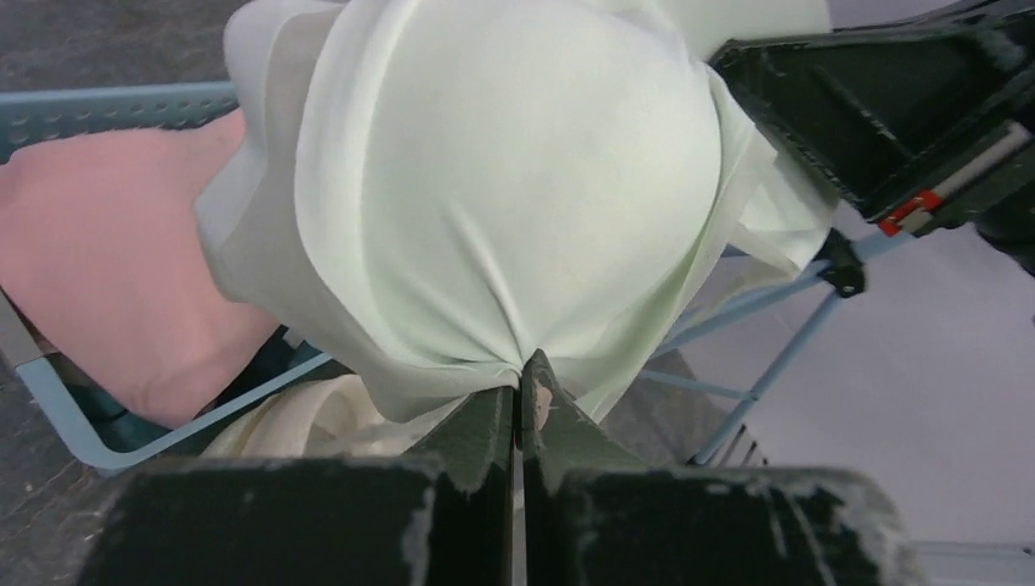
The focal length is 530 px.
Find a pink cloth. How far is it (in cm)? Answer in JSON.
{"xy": [105, 277], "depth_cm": 27.2}
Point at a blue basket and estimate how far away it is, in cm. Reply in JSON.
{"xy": [40, 115], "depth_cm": 30.0}
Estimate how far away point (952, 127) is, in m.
0.181
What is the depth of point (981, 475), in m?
0.630
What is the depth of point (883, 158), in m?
0.196
